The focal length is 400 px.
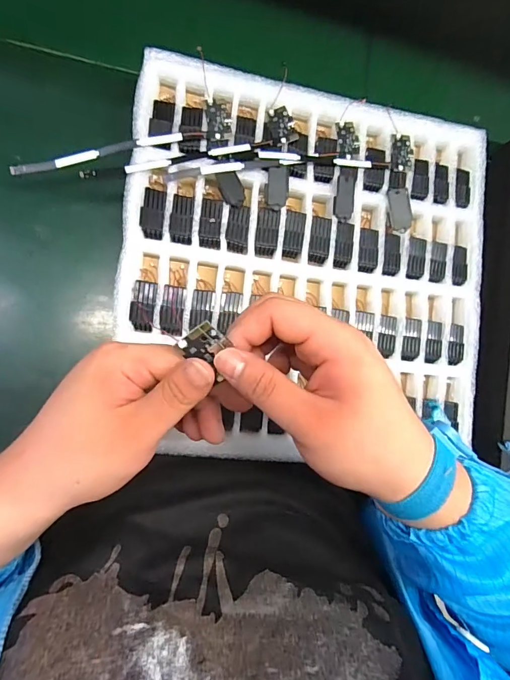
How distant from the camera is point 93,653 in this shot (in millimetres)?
194

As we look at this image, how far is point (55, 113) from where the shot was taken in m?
0.379

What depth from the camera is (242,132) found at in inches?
14.01

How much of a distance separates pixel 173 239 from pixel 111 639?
275 millimetres

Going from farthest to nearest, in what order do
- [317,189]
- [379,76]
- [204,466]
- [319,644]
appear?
[379,76] → [317,189] → [204,466] → [319,644]

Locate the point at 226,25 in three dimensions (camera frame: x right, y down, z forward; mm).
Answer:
(-36, -394, 499)

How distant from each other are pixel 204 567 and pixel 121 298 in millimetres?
208

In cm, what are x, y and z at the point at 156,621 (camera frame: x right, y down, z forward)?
(-5.2, 15.1, 21.3)

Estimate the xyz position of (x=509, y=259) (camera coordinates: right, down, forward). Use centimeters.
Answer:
(26.9, -8.5, 42.0)

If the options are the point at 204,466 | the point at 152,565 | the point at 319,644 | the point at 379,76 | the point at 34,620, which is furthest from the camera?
the point at 379,76

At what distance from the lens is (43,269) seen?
1.206ft

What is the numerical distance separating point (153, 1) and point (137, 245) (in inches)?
13.76

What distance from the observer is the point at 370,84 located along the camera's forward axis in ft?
1.532

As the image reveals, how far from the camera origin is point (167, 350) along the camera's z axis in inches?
9.09

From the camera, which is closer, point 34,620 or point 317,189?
point 34,620

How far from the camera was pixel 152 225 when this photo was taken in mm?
335

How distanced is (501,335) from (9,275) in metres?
0.485

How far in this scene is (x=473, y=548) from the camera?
220mm

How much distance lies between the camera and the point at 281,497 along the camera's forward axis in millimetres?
317

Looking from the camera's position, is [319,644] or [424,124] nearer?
[319,644]

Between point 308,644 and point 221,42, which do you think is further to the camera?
point 221,42

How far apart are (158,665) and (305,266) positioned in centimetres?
29.8

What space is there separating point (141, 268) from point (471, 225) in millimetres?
324
